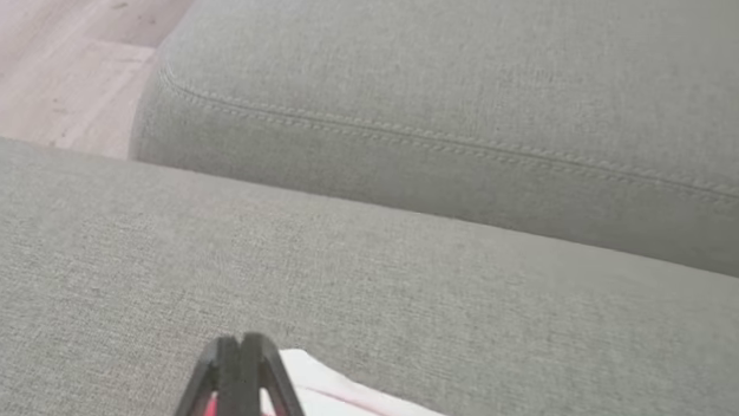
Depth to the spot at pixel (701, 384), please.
22.6 cm
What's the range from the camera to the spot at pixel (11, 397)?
16.6 cm
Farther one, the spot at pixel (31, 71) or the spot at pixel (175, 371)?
the spot at pixel (31, 71)
